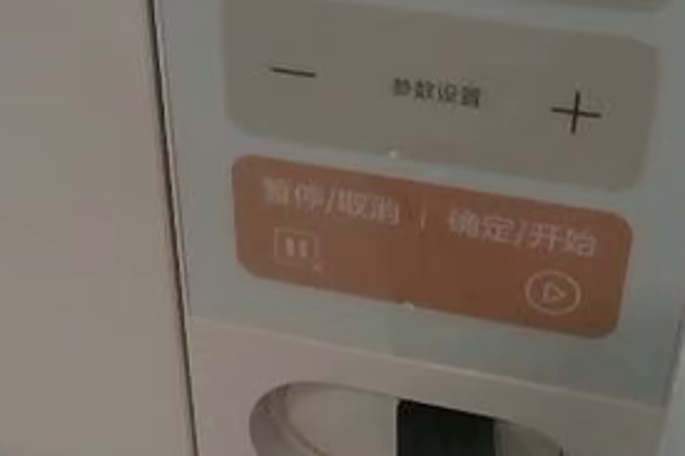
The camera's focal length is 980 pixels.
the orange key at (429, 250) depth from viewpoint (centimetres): 14.5
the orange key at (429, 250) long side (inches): 2.3
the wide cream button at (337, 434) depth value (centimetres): 18.0
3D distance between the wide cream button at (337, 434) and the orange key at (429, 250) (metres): 0.056
